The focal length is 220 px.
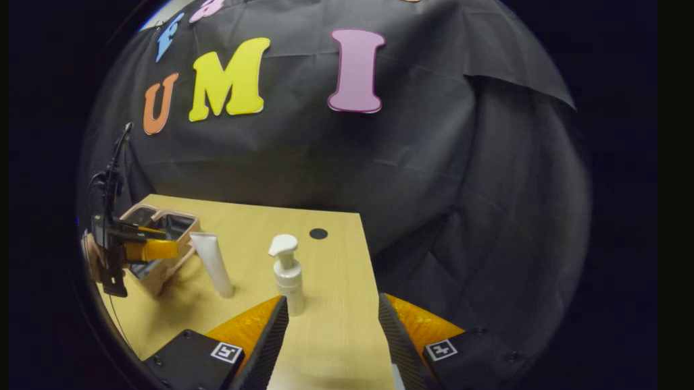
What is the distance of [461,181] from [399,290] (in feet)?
2.355

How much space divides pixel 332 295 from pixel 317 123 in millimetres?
567

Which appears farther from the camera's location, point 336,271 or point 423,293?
point 423,293

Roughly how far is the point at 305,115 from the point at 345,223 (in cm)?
42.6

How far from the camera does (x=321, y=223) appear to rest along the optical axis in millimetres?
720

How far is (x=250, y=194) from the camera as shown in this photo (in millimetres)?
775

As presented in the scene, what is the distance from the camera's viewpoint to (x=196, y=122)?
64.0 cm

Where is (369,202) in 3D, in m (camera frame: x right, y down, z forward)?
(0.083, 0.027, 0.817)

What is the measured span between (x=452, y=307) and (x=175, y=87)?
4.990ft

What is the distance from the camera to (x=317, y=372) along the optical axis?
0.257m

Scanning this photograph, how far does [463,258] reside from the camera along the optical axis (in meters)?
0.754

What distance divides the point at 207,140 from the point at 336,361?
2.760ft

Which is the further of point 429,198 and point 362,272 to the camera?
point 429,198

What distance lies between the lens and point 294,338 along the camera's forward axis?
32.2 centimetres

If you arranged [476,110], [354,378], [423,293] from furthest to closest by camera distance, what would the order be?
[423,293], [476,110], [354,378]

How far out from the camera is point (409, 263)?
3.212 feet

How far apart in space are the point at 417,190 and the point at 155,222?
2.985ft

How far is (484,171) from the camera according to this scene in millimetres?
682

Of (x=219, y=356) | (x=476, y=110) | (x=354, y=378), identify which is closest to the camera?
(x=219, y=356)

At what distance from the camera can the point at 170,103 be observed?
589mm

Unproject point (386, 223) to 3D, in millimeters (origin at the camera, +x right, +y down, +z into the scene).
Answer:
(160, 122, 864)

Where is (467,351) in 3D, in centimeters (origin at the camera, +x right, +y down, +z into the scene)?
(5.1, 6.9, 5.7)

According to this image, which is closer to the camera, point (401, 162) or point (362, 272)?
point (362, 272)
